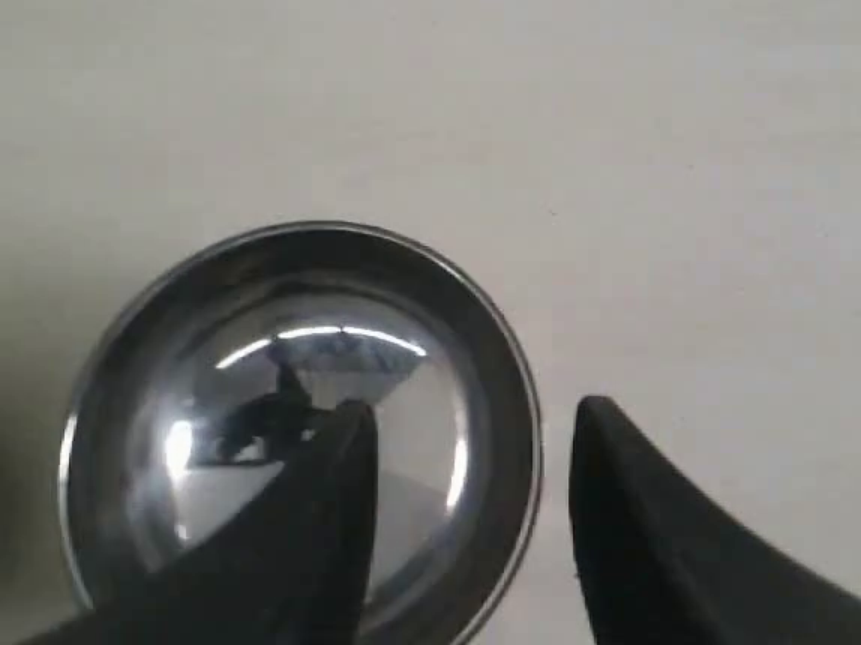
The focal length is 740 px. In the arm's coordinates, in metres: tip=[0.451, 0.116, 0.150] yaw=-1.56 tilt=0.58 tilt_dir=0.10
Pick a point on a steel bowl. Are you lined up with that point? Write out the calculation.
Steel bowl: at (299, 422)
Where the gripper would land: (490, 436)
Gap right in the picture ≈ -0.068 m
Gap up in the picture ≈ 0.004 m
Picture right, in the arm's axes = (cos(yaw), sin(yaw)) = (cos(-1.56), sin(-1.56)) = (0.011, -1.000)
Picture up, in the arm's axes = (-sin(yaw), cos(yaw)) = (1.000, 0.011)
Move = gap right × picture right + gap up × picture up = -0.068 × (0.011, -1.000) + 0.004 × (1.000, 0.011) = (0.003, 0.068) m
Goal = tip + move = (0.451, 0.116) + (0.003, 0.068) = (0.454, 0.184) m
Length of the move = √(0.003² + 0.068²) = 0.068 m
Lined up (within 0.02 m)? 0.068 ≥ 0.02, so no
